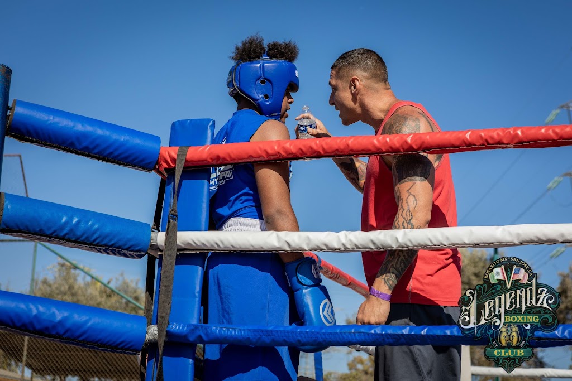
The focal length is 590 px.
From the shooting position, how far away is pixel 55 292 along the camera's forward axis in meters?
10.7

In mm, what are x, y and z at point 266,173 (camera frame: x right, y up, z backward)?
(-83, 70, -2471)

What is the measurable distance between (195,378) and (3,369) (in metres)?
5.52

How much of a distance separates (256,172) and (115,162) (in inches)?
22.5

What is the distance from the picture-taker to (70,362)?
753cm

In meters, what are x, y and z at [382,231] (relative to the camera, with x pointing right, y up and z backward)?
(0.34, -0.14, -2.07)

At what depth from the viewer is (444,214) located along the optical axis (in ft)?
8.81

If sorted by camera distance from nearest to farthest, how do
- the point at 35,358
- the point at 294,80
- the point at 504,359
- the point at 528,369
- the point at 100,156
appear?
1. the point at 504,359
2. the point at 100,156
3. the point at 294,80
4. the point at 528,369
5. the point at 35,358

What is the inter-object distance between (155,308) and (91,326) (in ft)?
0.86

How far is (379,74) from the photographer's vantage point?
10.3 feet

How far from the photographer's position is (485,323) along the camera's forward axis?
74.8 inches

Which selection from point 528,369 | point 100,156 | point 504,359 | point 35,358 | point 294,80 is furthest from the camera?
point 35,358

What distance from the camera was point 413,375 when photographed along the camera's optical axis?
2396mm

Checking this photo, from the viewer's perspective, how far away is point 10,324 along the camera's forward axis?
6.44 ft

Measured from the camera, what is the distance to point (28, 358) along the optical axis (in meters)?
6.93

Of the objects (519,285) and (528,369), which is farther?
(528,369)

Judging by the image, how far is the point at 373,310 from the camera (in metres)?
2.32

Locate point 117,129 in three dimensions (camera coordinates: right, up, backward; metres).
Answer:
(-0.65, 0.24, -2.27)

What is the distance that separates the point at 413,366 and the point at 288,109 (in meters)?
1.40

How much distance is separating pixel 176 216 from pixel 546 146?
4.52 ft

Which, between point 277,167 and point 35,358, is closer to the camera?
point 277,167

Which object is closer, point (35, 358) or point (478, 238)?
point (478, 238)

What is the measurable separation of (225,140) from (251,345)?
103 centimetres
